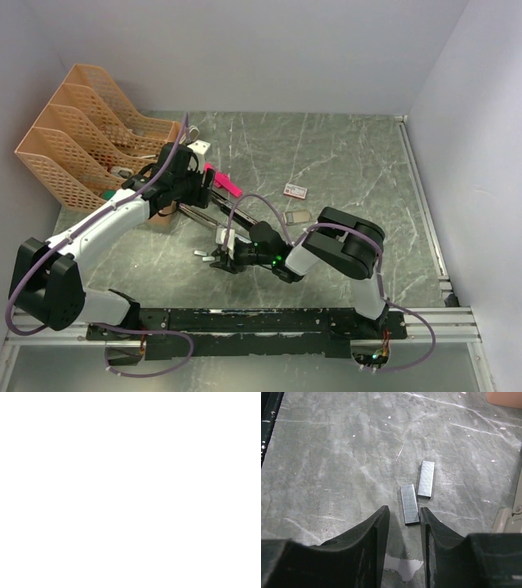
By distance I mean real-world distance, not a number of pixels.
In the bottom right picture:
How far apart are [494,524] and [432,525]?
0.279 feet

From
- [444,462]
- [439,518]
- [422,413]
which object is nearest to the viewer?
[439,518]

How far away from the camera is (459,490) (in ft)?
0.531

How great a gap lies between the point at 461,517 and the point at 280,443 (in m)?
0.187

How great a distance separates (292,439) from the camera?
18.7 cm

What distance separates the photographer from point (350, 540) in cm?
8.3

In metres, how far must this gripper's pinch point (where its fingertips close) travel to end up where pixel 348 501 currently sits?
0.050

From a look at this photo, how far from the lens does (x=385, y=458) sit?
0.177 m

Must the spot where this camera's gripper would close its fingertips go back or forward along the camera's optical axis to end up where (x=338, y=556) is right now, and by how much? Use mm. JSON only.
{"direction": "back", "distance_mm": 94}

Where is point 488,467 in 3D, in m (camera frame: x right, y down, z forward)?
(0.099, -0.023, 0.170)

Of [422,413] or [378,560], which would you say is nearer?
[378,560]

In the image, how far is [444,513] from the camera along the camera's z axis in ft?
0.505

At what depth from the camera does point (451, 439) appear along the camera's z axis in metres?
0.184

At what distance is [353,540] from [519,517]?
12.5 cm

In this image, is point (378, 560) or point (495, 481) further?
point (495, 481)

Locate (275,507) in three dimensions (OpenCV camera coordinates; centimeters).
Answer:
(-9.8, 1.5, 16.0)

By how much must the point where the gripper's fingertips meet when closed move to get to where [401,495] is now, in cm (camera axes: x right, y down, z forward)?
(-0.2, -1.3, 0.7)

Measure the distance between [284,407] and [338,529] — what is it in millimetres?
151

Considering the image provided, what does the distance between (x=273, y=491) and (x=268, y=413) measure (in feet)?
0.300

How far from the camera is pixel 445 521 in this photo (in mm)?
151

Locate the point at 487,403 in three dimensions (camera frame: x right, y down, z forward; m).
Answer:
(0.118, -0.105, 0.203)

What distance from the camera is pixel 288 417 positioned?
197 mm

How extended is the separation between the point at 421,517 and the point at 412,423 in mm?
109

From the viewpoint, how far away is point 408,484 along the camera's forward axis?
6.45 inches

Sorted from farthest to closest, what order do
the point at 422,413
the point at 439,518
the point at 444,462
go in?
1. the point at 422,413
2. the point at 444,462
3. the point at 439,518

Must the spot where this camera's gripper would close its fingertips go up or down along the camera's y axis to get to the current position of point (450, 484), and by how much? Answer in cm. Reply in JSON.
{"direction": "up", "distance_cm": 2.4}
